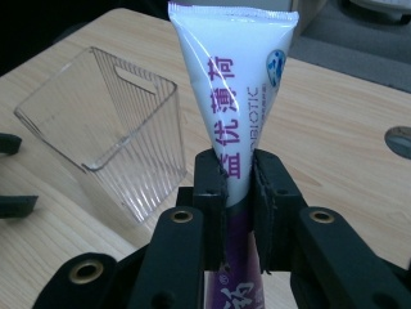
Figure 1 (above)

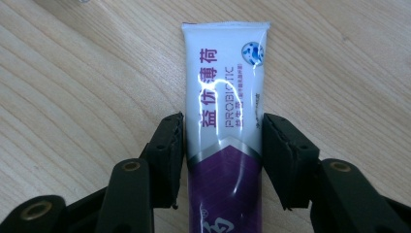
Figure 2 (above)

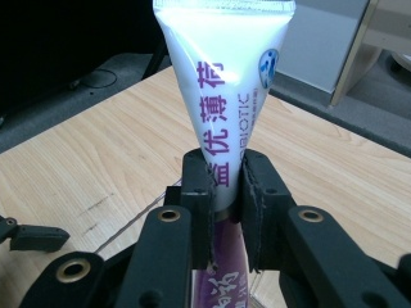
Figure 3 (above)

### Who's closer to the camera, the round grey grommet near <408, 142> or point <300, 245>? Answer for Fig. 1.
Point <300, 245> is nearer the lens.

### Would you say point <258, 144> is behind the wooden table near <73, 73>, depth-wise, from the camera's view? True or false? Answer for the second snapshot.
False.

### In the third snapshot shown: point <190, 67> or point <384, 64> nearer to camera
Point <190, 67> is nearer.

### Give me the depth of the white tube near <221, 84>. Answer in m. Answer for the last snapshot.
Roughly 0.074 metres.

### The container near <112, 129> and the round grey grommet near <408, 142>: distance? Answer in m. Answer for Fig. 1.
It comes to 0.343 metres.

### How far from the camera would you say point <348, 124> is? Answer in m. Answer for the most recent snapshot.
Depth: 1.286 metres.

